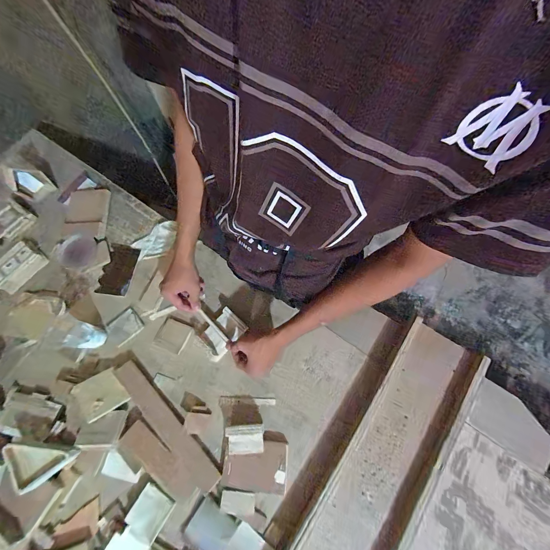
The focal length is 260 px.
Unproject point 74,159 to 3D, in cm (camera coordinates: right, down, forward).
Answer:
(-67.3, -38.9, 86.2)

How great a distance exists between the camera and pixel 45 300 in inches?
25.94

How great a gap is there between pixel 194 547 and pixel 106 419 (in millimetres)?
293

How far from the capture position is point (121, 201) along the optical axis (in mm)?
751

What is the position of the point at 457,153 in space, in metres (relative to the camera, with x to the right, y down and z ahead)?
(0.124, -0.082, 0.174)

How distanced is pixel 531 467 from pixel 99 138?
1.562 meters

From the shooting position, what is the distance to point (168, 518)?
0.486 meters

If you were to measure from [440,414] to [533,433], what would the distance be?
0.185 meters

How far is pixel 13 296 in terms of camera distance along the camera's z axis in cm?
67.7

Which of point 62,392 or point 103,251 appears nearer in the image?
point 62,392

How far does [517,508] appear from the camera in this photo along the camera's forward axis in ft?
1.569

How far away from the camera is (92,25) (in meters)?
0.948

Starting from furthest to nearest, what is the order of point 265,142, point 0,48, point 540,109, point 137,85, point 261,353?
point 137,85 > point 0,48 > point 261,353 > point 265,142 > point 540,109

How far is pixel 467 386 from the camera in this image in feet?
1.686

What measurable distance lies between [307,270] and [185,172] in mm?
278

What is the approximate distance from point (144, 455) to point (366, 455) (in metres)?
0.441

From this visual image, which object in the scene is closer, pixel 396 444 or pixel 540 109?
pixel 540 109

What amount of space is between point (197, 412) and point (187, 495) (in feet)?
0.477

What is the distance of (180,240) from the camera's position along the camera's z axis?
1.695 ft

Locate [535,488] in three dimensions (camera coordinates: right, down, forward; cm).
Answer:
(49.7, 40.7, 49.0)

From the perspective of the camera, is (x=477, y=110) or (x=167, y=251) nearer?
(x=477, y=110)

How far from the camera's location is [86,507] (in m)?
0.510

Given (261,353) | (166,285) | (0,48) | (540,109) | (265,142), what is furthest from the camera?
(0,48)
